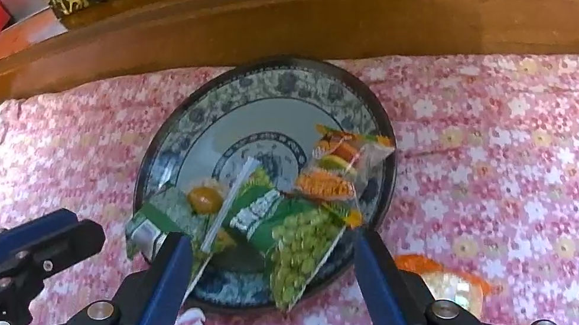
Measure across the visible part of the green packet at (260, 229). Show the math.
Real span ≈ 5.5 cm
Edge pixels: (228, 207), (318, 269)
Span in the image = sqrt((318 - 228)^2 + (269 - 207)^2) = 109 px
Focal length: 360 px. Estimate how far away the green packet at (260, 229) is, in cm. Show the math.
Distance from the camera = focal length * real span / span in the image = 360 * 5.5 / 109 = 18.2 cm
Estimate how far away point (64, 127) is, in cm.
33.5
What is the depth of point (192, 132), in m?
0.27
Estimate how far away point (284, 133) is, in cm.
24.2
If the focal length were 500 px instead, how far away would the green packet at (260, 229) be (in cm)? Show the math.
Distance from the camera = focal length * real span / span in the image = 500 * 5.5 / 109 = 25.2 cm
